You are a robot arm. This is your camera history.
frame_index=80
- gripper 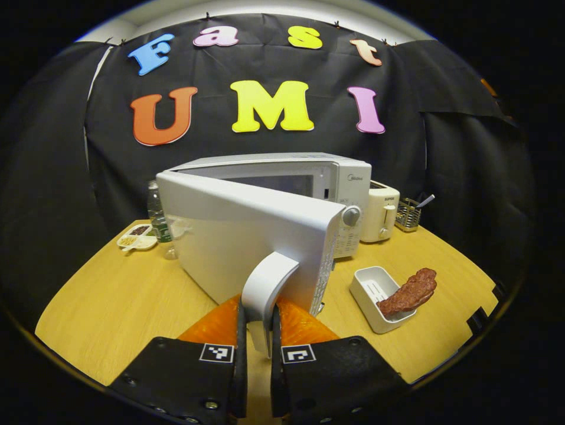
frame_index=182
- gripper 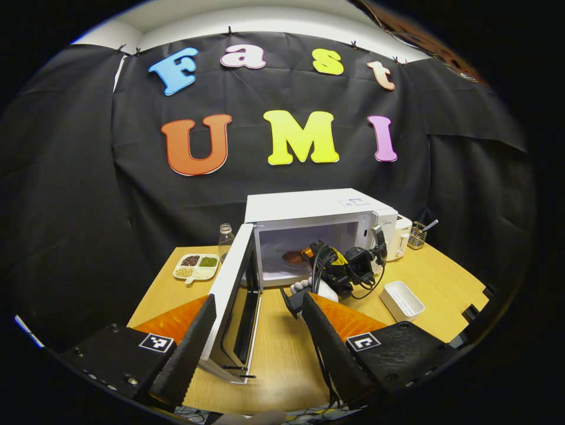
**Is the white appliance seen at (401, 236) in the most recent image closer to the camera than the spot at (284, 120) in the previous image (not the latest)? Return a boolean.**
true

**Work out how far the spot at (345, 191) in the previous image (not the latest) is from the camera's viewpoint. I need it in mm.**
333 mm

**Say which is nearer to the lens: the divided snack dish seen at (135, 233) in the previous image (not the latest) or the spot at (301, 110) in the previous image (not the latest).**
the divided snack dish seen at (135, 233) in the previous image (not the latest)

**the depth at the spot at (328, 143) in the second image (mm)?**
805 mm

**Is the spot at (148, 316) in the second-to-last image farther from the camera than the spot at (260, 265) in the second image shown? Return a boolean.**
false

